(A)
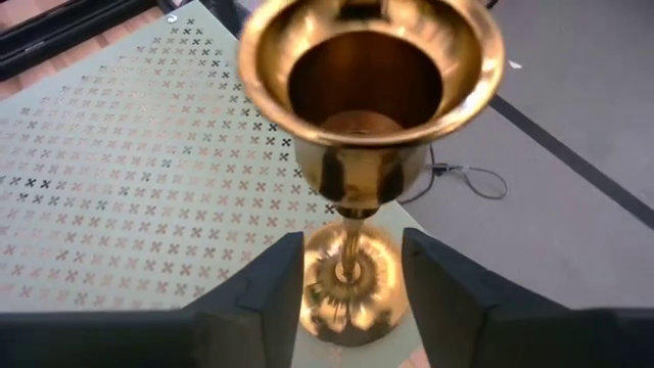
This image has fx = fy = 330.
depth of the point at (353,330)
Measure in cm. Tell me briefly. 16.4 centimetres or so.
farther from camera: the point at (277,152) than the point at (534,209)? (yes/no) no
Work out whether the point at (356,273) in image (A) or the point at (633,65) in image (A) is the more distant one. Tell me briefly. That's the point at (633,65) in image (A).
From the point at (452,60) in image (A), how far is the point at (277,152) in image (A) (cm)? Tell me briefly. The distance is about 15.7 centimetres.
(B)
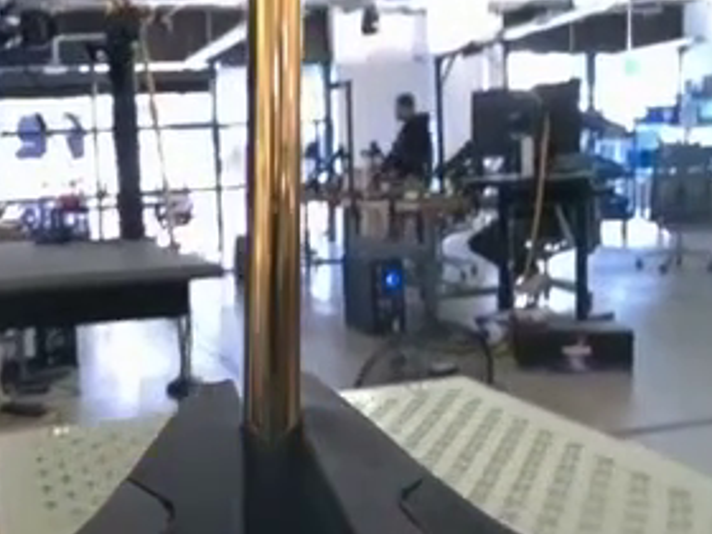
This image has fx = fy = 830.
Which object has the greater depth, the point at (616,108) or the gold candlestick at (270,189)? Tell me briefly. The farther one is the point at (616,108).
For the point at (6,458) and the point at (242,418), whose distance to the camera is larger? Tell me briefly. Probably the point at (6,458).
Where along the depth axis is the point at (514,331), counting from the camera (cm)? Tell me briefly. Maybe 371.2 centimetres.
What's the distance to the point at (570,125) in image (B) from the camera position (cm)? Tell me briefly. That's 364.9 centimetres.
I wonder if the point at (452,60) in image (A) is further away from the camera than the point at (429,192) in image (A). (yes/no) no
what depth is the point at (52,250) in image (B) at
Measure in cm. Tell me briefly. The depth is 121.0 centimetres.
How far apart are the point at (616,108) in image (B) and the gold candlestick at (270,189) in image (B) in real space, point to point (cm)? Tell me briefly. Around 529.5 centimetres, point to point.
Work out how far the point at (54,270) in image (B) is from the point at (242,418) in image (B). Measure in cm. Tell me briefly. Roughly 95.0 centimetres.
